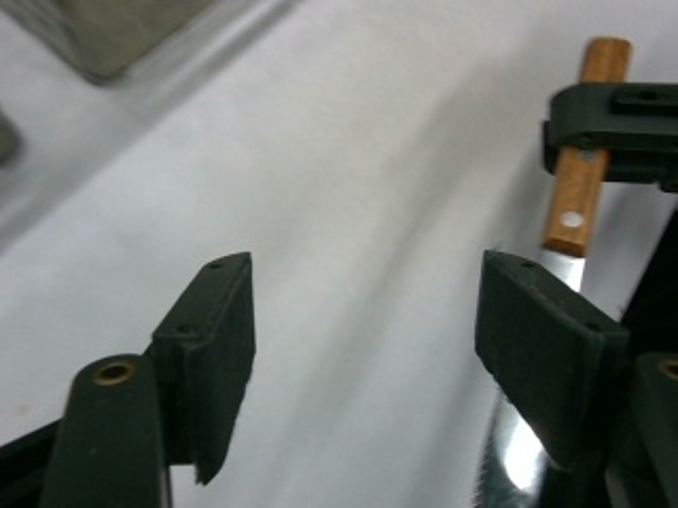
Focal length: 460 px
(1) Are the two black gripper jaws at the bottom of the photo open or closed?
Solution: Open
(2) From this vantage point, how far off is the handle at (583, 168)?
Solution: 6.2 in
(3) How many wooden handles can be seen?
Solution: One
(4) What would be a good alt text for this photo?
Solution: Black gripper jaws over a white surface, with a wooden-handled, shiny-bladed tool on the right.
